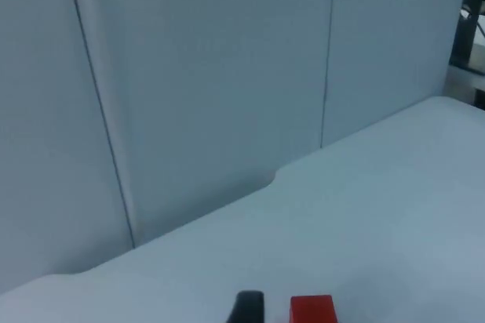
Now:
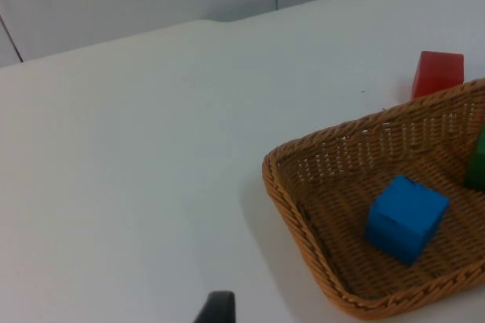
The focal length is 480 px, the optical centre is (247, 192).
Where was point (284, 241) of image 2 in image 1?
out of view
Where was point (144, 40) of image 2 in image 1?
out of view
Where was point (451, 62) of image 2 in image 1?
[321, 308]
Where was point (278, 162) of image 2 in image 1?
out of view
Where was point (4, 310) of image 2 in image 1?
out of view
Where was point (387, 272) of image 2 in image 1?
out of view
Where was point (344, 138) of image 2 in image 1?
out of view
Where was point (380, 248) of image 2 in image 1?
out of view
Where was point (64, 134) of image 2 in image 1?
out of view
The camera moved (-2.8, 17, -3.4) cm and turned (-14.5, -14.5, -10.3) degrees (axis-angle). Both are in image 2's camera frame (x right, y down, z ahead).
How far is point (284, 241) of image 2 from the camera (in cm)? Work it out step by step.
In image 1: out of view, so can't triangulate
Depth by eye ≈ 47.5 cm
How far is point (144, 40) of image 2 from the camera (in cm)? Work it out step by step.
In image 1: out of view, so can't triangulate
Depth by eye ≈ 72.7 cm
